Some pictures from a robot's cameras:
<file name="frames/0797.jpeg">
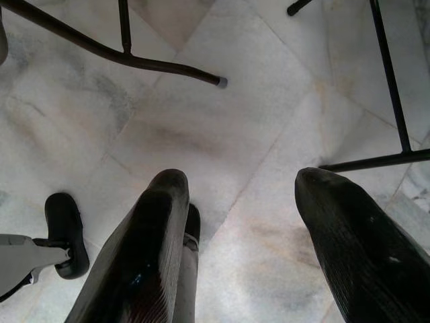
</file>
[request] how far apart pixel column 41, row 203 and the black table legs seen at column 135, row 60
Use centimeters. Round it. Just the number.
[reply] 40
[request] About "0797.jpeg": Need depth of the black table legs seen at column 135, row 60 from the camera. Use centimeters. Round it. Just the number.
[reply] 52
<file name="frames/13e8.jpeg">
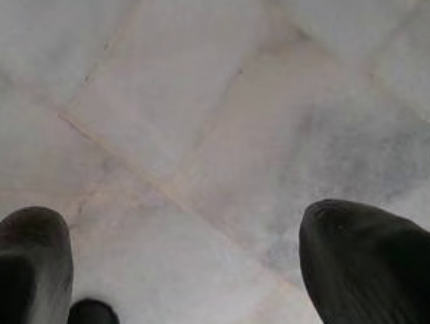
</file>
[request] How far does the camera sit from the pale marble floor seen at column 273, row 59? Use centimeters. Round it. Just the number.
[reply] 70
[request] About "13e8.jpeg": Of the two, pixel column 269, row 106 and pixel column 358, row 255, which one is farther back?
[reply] pixel column 269, row 106
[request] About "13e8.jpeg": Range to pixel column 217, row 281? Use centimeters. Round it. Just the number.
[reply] 65
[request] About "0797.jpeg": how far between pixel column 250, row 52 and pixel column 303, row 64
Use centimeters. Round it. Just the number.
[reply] 13
